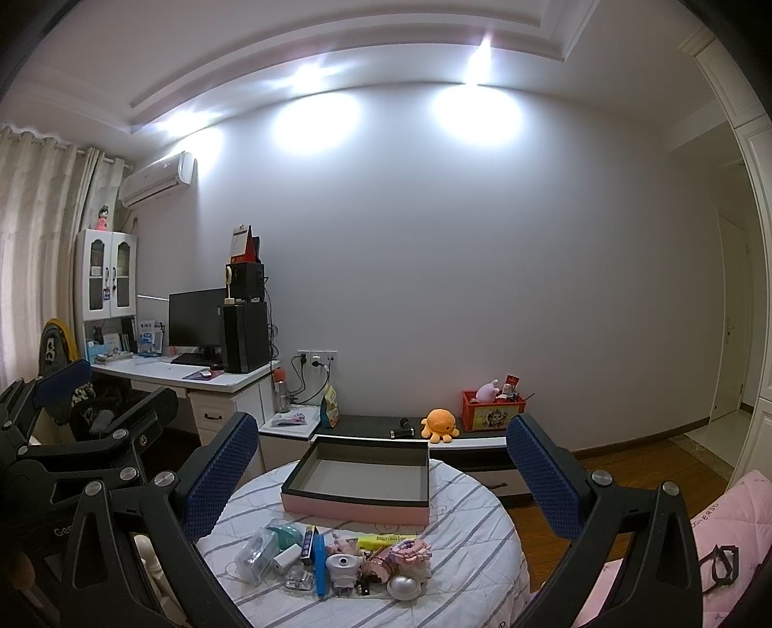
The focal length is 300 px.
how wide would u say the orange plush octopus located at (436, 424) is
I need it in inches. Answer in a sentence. The breadth of the orange plush octopus located at (436, 424) is about 6.5 in.
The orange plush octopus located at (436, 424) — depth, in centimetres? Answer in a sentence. Along the camera's viewing axis, the orange plush octopus located at (436, 424) is 136.2 cm out.
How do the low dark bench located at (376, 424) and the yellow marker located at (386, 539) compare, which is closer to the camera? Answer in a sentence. In the comparison between the low dark bench located at (376, 424) and the yellow marker located at (386, 539), the closer to the camera is the yellow marker.
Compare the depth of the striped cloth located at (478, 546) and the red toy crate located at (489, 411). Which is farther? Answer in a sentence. From the camera's viewpoint, the farther of the striped cloth located at (478, 546) and the red toy crate located at (489, 411) is the red toy crate.
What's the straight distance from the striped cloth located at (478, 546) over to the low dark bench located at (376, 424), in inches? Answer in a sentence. The striped cloth located at (478, 546) and the low dark bench located at (376, 424) are 48.1 in apart.
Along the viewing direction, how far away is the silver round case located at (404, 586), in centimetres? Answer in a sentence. The distance from the camera to the silver round case located at (404, 586) is 28.2 cm.
